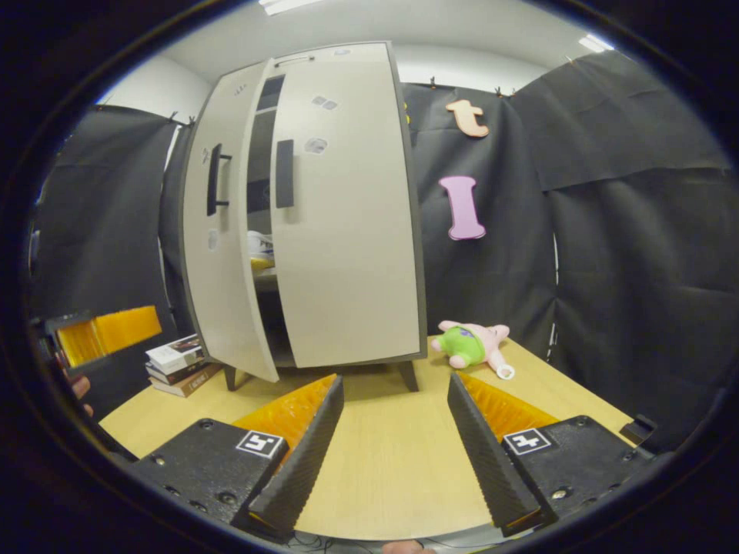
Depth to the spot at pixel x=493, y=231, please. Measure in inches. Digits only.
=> 36.2
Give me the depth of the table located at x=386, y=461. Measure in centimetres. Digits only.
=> 28.2
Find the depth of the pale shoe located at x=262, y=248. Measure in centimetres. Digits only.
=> 44.0
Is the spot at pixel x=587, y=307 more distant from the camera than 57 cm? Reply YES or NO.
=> YES
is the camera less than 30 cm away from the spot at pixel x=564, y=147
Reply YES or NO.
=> NO
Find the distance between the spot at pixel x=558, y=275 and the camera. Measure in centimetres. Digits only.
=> 90.1
